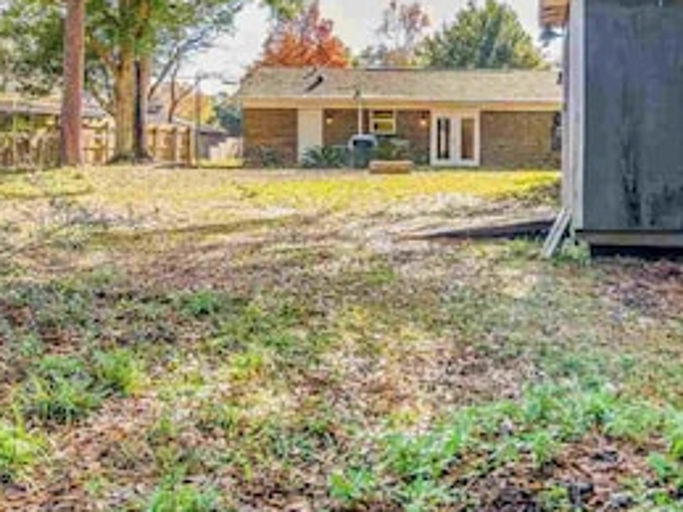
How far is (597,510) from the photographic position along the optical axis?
1.97 m

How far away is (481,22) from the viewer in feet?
104

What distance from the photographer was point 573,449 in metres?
2.31

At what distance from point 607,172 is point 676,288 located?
1.25m

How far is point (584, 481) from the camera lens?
2.12 metres

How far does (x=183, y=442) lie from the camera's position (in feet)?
8.85

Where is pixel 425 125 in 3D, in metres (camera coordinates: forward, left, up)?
(21.50, -2.47, 3.76)

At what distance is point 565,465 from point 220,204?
27.5 ft

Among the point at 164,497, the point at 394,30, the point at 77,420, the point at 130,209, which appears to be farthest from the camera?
the point at 394,30

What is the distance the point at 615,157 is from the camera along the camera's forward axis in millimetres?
5590

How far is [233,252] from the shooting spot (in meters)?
6.40

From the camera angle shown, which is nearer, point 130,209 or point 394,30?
point 130,209

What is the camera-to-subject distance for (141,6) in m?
20.4

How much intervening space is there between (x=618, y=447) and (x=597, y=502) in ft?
1.15

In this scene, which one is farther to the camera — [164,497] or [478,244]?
[478,244]

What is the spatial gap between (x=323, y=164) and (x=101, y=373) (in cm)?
1819

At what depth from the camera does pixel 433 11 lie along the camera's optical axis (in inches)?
1788

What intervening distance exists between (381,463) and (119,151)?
20495 mm

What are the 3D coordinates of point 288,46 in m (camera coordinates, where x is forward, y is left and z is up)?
(37.63, 2.38, 10.33)

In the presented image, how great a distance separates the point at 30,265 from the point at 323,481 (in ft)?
11.7

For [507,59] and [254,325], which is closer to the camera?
[254,325]

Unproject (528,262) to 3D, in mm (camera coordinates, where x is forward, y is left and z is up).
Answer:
(5748, -1458, -53)

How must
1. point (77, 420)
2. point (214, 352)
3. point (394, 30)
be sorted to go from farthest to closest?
point (394, 30) > point (214, 352) > point (77, 420)
